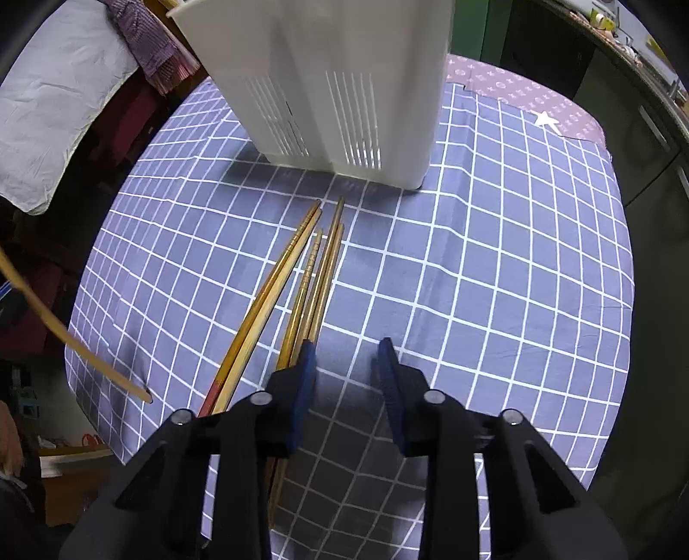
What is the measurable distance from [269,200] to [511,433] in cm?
20.6

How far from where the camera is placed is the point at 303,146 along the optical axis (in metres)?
0.166

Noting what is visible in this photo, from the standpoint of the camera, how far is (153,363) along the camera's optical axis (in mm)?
176

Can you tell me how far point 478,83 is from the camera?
20.4 cm

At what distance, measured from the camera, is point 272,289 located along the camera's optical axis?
0.173m

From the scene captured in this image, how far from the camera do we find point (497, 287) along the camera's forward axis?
5.96 inches

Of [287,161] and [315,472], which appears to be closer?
[315,472]

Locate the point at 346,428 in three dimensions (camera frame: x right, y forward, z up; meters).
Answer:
(0.003, 0.144, -0.087)

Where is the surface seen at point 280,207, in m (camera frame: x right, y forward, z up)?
(-0.046, 0.191, 0.058)

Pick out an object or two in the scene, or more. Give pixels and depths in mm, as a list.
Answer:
- white utensil holder (327, 82): 104 mm
- loose chopsticks (305, 283): 170 mm

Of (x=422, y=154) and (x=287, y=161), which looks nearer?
(x=422, y=154)

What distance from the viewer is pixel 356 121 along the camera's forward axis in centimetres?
12.6

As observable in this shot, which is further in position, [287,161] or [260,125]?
[287,161]

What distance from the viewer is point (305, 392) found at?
3.70 inches

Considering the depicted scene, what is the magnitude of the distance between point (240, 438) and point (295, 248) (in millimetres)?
136

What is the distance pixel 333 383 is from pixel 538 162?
0.248 m

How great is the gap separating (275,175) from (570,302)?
0.250m

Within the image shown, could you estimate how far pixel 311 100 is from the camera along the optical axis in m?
0.119
